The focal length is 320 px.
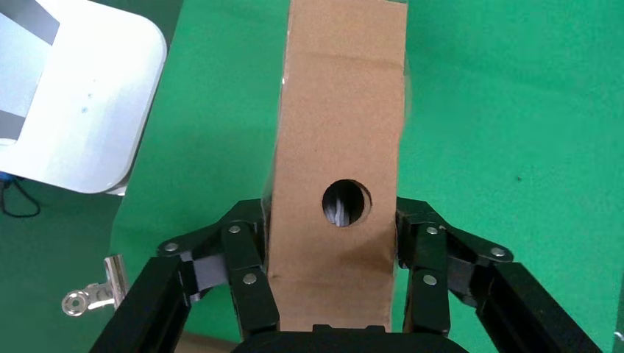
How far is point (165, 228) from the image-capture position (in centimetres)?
37.2

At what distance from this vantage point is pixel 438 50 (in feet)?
1.326

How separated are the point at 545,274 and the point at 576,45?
0.292 m

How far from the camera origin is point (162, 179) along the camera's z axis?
15.22 inches

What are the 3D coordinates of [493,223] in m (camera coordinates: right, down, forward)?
(0.213, 0.051, 0.379)

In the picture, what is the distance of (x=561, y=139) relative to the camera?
0.397m

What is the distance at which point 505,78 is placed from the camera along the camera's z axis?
15.90 inches

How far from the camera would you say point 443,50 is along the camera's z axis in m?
0.404

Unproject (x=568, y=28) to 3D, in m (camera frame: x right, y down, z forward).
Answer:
(0.326, -0.195, 0.407)

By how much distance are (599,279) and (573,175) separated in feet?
0.409

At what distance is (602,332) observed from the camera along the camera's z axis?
36.2 centimetres

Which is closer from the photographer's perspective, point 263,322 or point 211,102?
point 263,322

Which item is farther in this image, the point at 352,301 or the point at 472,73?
the point at 472,73

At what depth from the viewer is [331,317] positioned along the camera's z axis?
0.422 feet

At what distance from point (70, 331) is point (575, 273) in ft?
2.073

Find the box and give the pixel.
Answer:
(339, 132)

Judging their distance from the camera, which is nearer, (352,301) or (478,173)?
(352,301)

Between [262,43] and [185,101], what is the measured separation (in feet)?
0.395
